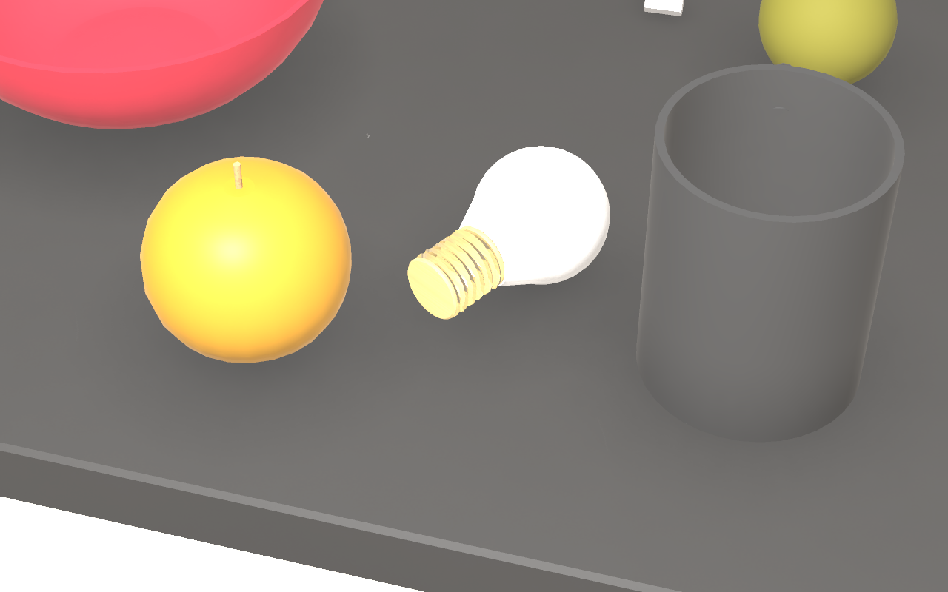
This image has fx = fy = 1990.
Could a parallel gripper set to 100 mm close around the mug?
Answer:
Yes.
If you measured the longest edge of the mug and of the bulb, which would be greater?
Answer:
The mug.
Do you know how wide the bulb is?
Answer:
44 mm.
